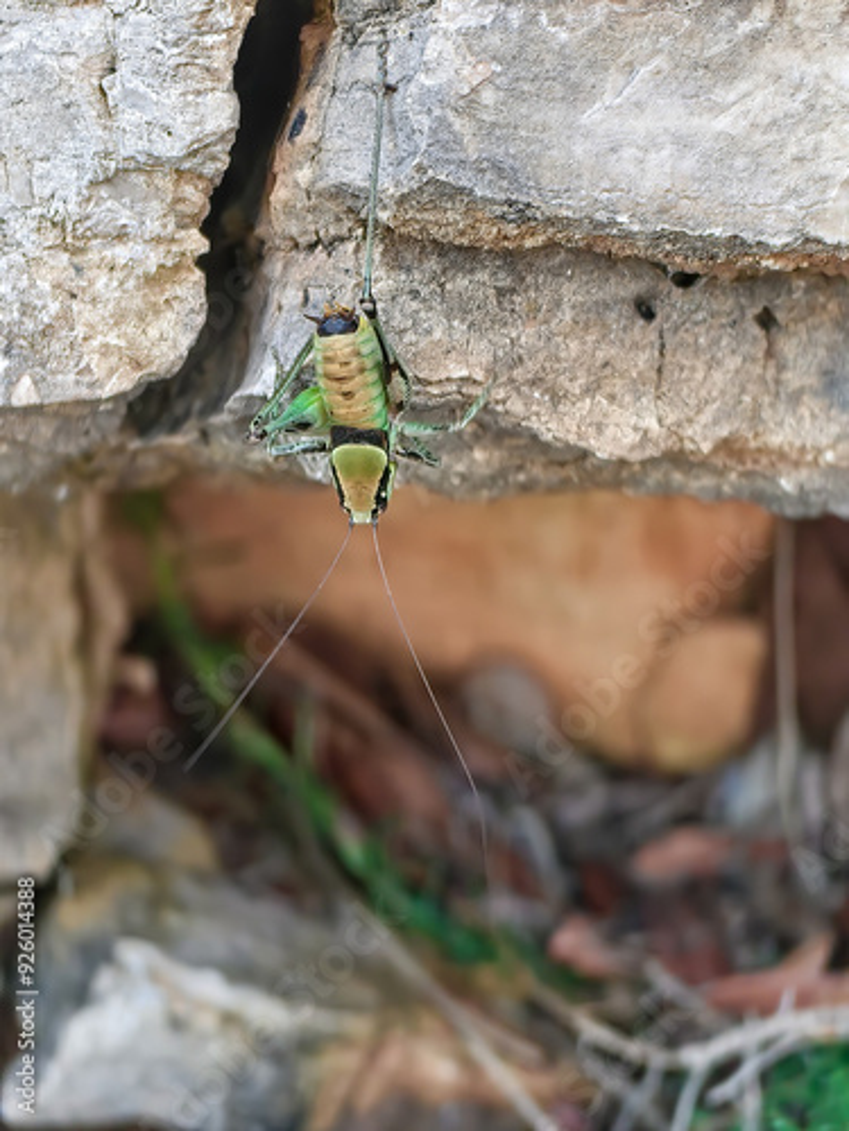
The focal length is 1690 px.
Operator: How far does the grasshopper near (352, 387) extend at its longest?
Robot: approx. 2.0 in
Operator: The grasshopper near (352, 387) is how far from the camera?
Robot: approx. 7.0 in
